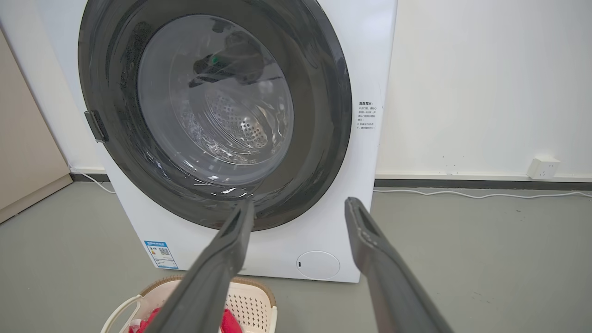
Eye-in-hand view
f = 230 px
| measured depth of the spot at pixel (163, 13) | 317 millimetres |
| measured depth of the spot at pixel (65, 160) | 1201 millimetres |
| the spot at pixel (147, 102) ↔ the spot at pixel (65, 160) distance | 1278 millimetres |
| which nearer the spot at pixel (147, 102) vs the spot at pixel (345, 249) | the spot at pixel (147, 102) |
